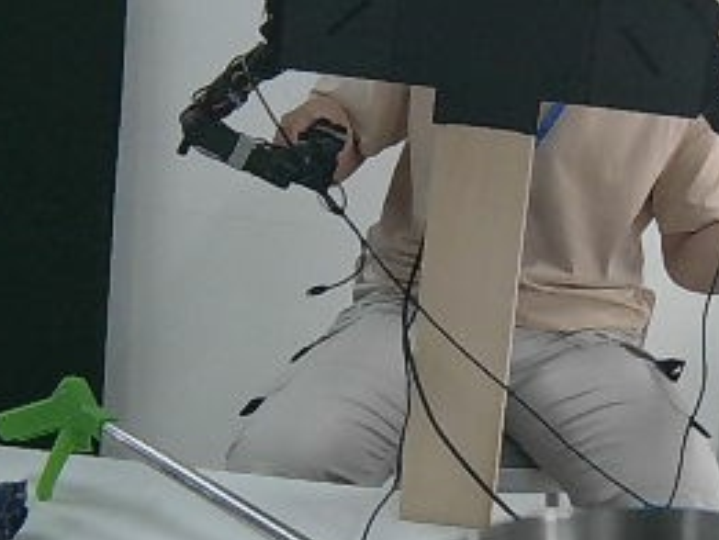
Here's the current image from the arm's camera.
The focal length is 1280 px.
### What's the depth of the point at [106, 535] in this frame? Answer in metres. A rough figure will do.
1.18 metres

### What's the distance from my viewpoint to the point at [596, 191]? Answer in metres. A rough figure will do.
1.75 metres

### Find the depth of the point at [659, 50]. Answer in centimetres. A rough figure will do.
118 centimetres

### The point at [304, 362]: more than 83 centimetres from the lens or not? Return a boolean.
True

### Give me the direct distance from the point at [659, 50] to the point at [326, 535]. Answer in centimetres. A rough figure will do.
55 centimetres

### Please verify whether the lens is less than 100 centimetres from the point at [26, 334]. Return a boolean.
False

